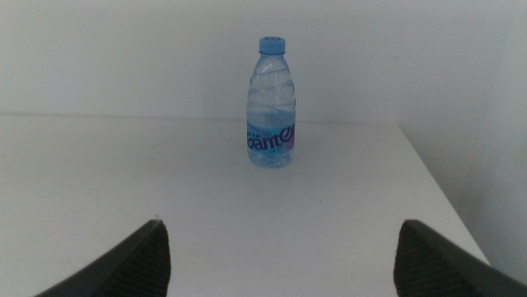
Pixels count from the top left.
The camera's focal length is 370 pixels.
### How much more forward travel do the fingers need to be level with the bottle?
367 mm.

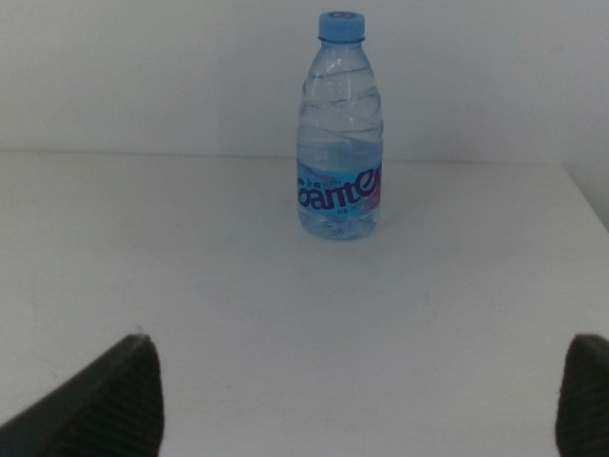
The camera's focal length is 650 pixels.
### How much more forward travel do the fingers need to be level with the bottle?
367 mm.

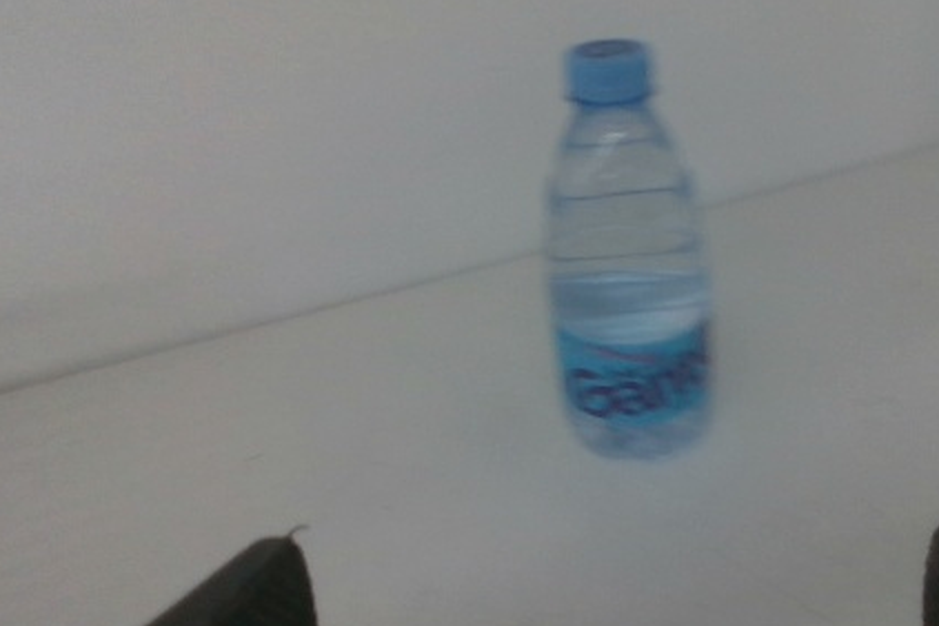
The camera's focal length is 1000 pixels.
### How much more forward travel do the fingers need to be level with the bottle?
255 mm.

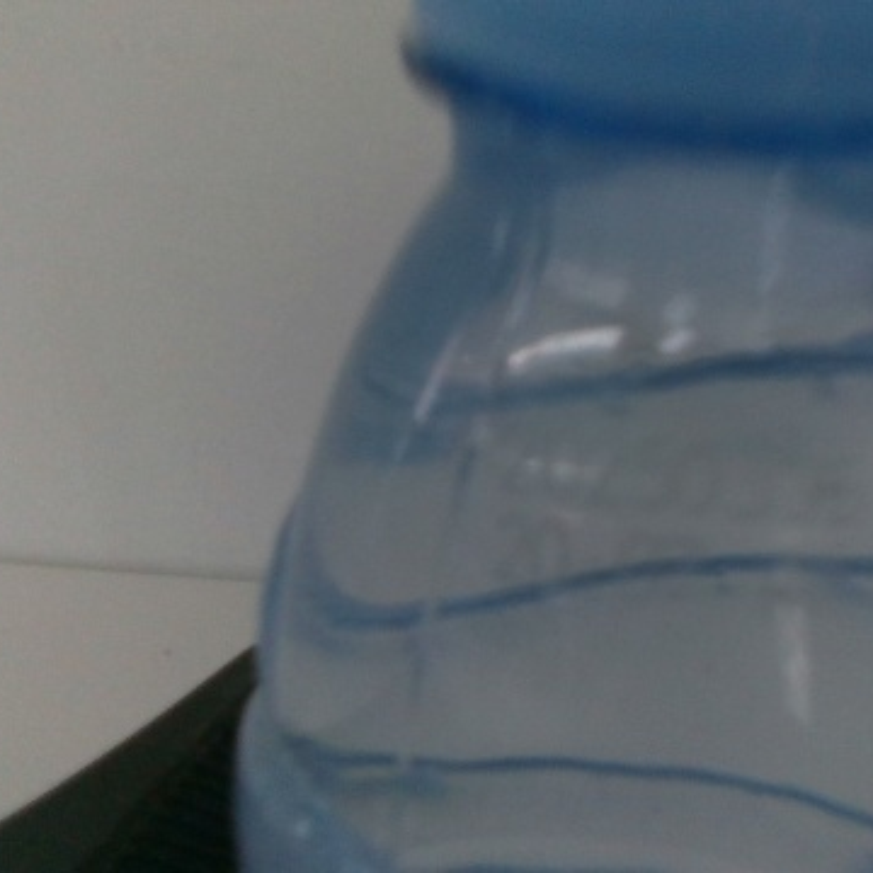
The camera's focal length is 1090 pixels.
### How much more forward travel do the fingers need to be level with the bottle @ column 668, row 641?
102 mm.

